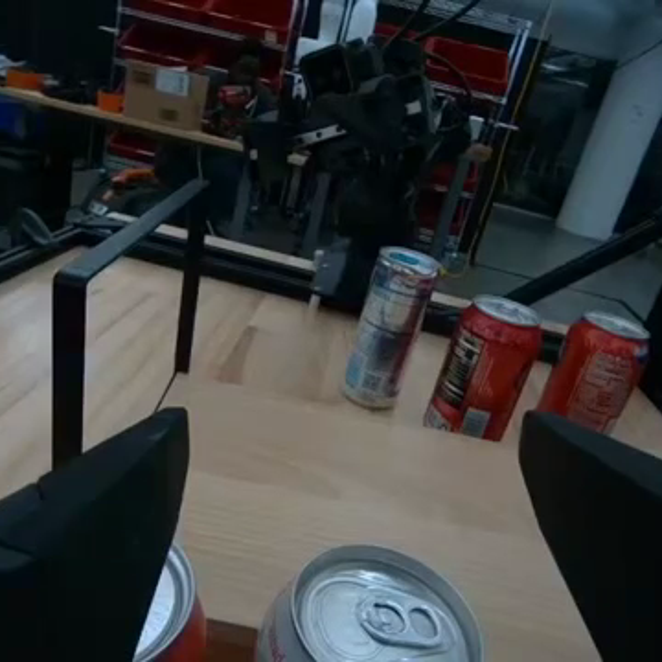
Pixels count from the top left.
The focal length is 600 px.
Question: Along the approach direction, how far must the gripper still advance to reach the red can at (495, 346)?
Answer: 32.4 cm from the fingertips.

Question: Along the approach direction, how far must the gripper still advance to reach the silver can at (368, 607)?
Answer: 3.6 cm from the fingertips.

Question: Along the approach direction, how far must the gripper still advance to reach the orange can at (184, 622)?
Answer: 2.1 cm from the fingertips.

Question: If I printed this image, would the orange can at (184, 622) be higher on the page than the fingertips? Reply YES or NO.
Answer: NO.

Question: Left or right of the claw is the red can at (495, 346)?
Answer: Right for the red can at (495, 346).

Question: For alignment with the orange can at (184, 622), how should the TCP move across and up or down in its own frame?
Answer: You'd move 4.1 cm left and 6.5 cm down.

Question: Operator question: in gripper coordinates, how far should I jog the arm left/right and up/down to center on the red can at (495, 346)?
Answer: It's 13.2 cm right and 10.5 cm down.

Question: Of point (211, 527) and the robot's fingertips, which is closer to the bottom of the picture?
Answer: Point (211, 527) is nearer the bottom of the picture than the robot's fingertips.

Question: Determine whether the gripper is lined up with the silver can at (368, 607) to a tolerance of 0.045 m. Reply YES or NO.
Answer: NO

